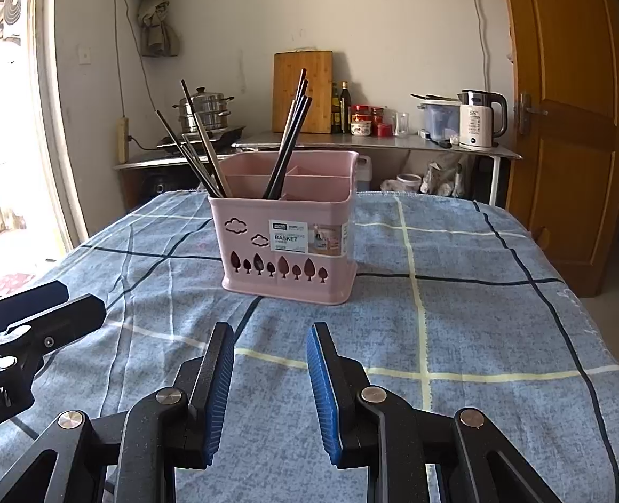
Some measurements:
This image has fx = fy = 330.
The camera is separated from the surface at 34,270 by 1.77 meters.
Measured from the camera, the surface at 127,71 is 1.31 meters away.
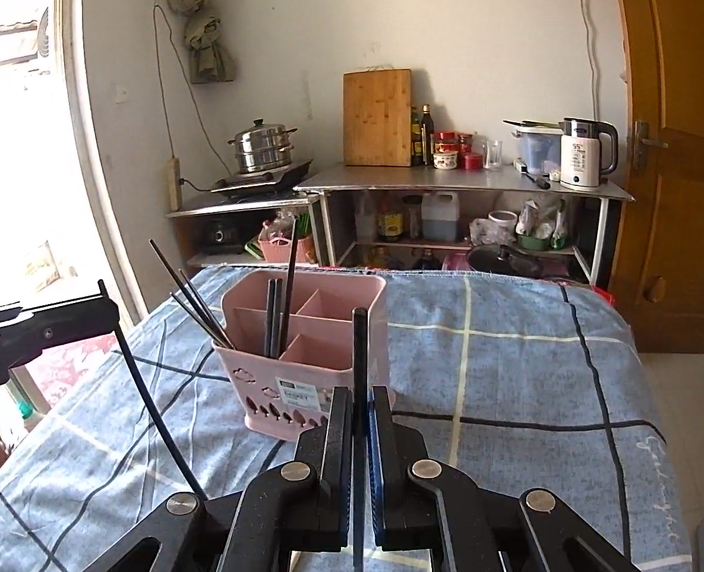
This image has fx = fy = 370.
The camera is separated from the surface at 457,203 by 1.46 meters.
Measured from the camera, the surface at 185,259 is 1.60 meters away.
